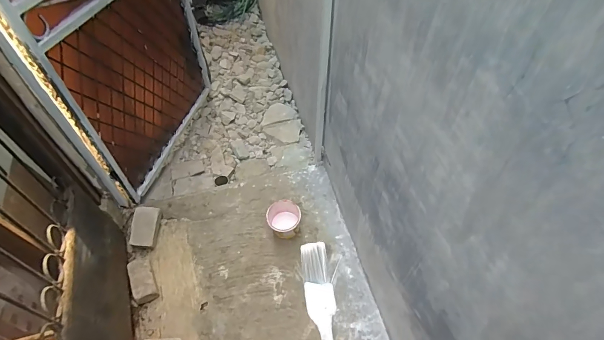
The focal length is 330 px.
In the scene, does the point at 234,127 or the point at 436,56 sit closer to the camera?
the point at 436,56

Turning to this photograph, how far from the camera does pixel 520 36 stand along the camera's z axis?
51.2 centimetres

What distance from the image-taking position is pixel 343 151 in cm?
150.6

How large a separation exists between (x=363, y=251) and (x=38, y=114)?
1.36m

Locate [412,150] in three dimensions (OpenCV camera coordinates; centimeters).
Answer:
(30.4, -5.3, 90.0)

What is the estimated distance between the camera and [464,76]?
0.65 metres

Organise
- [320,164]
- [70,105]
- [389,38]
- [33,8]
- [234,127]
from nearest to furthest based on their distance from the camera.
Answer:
[389,38], [33,8], [70,105], [320,164], [234,127]

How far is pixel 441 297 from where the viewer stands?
899 millimetres

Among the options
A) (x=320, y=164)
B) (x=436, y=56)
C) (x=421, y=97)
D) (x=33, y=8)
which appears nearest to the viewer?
(x=436, y=56)

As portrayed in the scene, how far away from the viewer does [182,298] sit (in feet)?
4.85

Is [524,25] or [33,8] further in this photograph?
[33,8]

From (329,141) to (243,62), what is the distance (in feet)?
4.27

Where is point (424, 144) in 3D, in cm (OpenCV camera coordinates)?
(31.5, -6.5, 84.3)

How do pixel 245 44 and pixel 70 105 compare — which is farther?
pixel 245 44

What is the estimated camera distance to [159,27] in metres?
1.69

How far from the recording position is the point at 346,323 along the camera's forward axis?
1433 mm

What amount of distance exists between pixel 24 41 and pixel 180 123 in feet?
3.17

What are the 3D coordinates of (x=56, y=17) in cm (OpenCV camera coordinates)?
(-85.2, -52.9, 113.9)

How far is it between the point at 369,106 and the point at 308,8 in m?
0.76

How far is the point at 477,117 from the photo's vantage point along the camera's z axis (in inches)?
25.08

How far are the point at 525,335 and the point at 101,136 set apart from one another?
5.229 ft

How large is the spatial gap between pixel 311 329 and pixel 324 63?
3.767 feet

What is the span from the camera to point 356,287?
4.932ft
